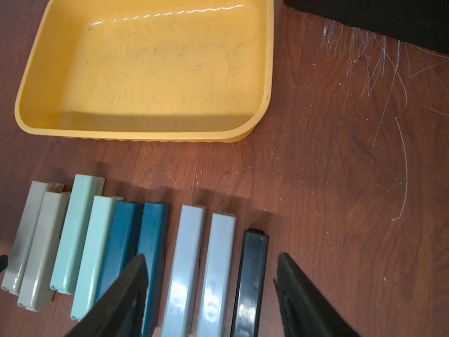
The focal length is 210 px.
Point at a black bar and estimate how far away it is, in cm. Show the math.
Pixel: (255, 247)
Edge pixels: (238, 282), (263, 285)
Size in pixels = sqrt((263 - 238)^2 + (285 - 282)^2) = 25 px
True size ≈ 2.5 cm
Distance from the camera = focal length * true size / size in pixels = 210 * 2.5 / 25 = 21.0 cm
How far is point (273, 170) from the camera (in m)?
0.270
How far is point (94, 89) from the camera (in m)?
0.353
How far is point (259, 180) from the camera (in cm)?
27.0
